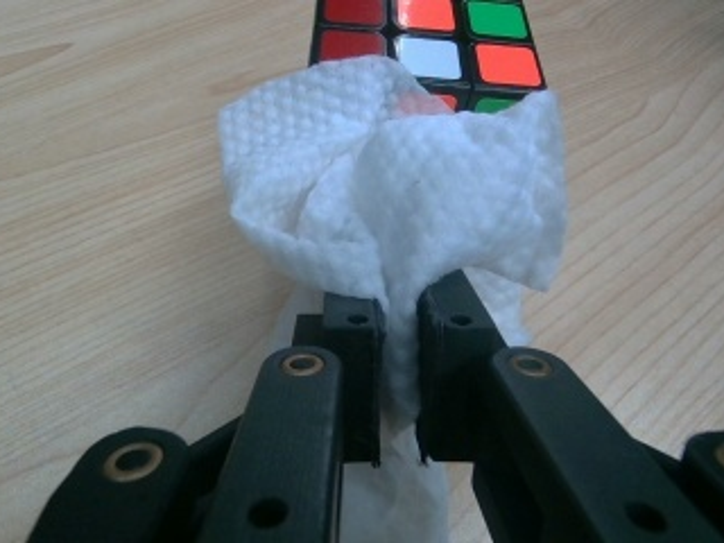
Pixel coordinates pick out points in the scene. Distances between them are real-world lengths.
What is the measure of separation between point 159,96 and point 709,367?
204mm

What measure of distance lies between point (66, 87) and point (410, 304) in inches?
6.59

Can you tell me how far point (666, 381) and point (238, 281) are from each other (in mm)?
127

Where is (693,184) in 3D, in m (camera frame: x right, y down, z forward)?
(0.122, -0.032, 0.186)

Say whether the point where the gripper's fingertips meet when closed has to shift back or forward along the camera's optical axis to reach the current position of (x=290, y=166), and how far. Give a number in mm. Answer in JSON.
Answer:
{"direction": "back", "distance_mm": 19}

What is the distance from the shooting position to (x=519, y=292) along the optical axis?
0.103 metres

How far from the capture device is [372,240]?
0.090m

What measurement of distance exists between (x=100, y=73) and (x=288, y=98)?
130 millimetres

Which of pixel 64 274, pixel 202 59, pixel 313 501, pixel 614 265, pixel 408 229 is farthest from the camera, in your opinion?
pixel 202 59

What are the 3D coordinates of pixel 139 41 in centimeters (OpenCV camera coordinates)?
(-9.1, -9.4, 19.5)

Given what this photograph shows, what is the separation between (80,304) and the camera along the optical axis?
5.33 inches

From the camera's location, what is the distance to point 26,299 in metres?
0.134

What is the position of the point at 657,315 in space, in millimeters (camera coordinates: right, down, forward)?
(91, 14, 154)

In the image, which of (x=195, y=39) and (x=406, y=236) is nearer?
(x=406, y=236)

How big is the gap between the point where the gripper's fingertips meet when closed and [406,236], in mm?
31

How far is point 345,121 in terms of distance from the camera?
3.82 inches

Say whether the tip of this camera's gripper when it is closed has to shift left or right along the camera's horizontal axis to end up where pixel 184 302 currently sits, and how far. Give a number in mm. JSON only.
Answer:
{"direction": "left", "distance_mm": 56}

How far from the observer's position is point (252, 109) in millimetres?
97

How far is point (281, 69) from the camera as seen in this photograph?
195 millimetres

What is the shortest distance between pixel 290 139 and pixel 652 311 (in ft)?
0.411

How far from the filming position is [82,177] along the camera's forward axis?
0.518 ft

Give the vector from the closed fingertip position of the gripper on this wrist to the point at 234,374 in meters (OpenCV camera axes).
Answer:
(-0.039, 0.020, 0.016)

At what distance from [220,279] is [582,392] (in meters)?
0.107

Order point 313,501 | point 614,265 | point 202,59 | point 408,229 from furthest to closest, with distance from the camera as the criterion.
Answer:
1. point 202,59
2. point 614,265
3. point 408,229
4. point 313,501

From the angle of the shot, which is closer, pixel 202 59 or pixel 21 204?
pixel 21 204

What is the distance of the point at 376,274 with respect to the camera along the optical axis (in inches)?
3.51

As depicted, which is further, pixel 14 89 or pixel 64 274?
pixel 14 89
